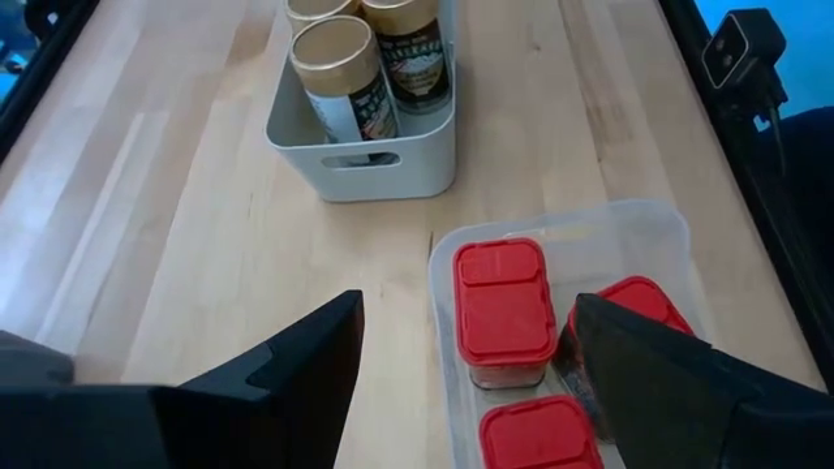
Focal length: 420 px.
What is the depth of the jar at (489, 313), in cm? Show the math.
Actual span ≈ 4.7 cm
Edges: (456, 316), (551, 310)
Span in pixels = √((551 − 456)² + (316 − 310)²) = 95 px
Distance = focal length × actual span / span in pixels = 420 × 4.7 / 95 = 20.8 cm
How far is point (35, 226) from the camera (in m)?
0.42
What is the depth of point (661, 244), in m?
0.30
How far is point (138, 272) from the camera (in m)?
0.37
